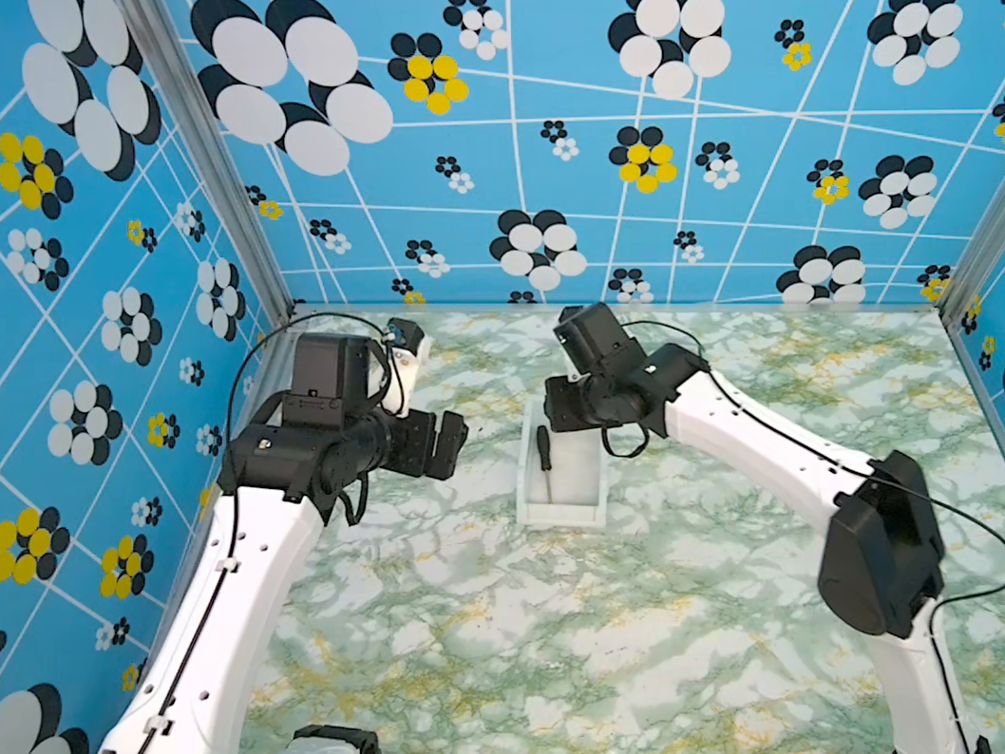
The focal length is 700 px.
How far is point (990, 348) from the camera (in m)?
1.163
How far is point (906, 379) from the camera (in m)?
1.121
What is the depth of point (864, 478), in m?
0.543
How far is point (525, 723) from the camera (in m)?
0.807
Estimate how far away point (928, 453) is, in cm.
103.6
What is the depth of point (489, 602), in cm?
90.0
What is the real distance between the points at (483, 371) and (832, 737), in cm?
69.7
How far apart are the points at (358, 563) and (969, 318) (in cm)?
107.3
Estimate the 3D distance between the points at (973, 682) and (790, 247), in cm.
68.6
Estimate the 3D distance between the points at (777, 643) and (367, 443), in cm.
57.1
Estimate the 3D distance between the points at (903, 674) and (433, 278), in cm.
92.2
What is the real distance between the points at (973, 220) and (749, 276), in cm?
35.5
